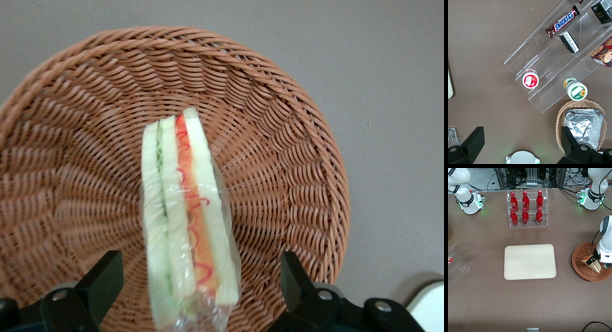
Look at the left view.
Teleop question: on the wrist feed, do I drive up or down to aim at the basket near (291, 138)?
up

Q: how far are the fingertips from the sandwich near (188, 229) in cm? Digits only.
2.0

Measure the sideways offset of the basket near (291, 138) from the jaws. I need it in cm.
right: 6.9

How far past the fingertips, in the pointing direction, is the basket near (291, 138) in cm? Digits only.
7.4

